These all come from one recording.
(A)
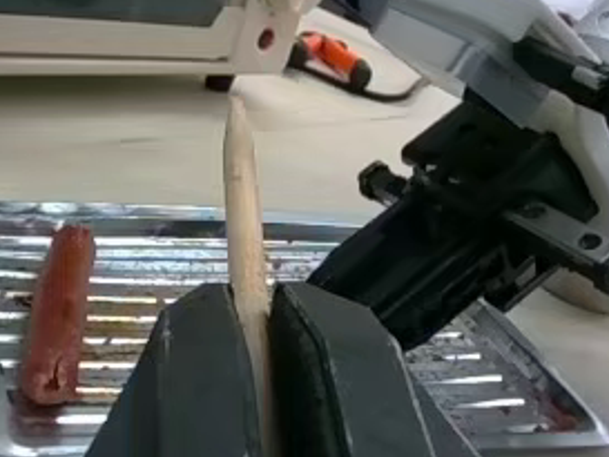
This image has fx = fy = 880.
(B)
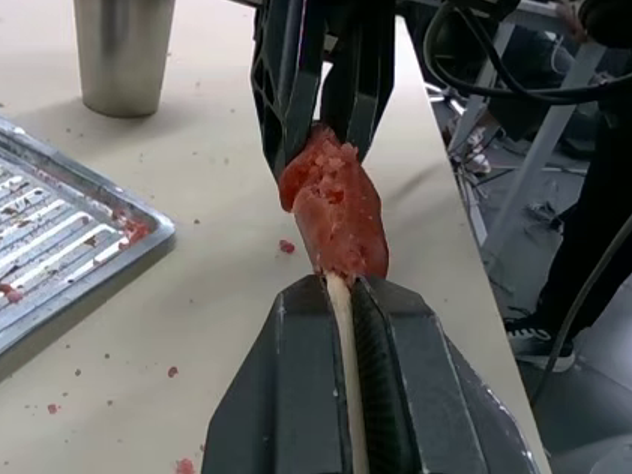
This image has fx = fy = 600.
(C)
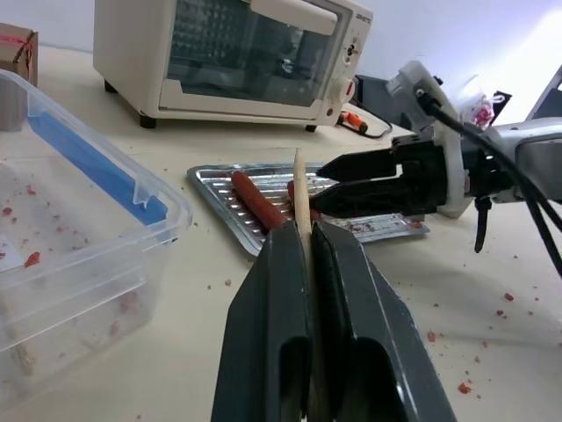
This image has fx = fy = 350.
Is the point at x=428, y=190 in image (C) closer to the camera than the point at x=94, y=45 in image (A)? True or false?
True
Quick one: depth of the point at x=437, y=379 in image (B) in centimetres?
6.8 cm
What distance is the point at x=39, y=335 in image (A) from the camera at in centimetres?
25.0 cm
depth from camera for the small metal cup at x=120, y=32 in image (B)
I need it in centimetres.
34.4 cm
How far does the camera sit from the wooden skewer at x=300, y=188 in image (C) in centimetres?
12.3 cm
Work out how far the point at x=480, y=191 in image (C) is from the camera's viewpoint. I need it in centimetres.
27.6 cm
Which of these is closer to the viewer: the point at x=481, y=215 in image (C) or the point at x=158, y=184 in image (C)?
The point at x=158, y=184 in image (C)
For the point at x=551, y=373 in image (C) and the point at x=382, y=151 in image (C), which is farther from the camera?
The point at x=382, y=151 in image (C)
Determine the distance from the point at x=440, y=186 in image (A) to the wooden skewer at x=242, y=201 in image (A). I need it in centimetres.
17.2 cm
